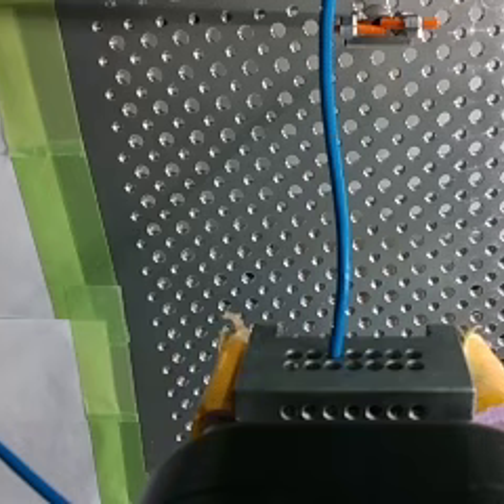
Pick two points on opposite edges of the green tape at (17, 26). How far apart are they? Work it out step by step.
True size: about 4.9 cm
Edges: (39, 254), (105, 239)
Apparent size = sqrt((105 - 39)^2 + (254 - 239)^2) = 68 px
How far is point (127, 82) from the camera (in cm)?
40.0
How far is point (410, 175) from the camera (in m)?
0.42
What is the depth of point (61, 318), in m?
0.46
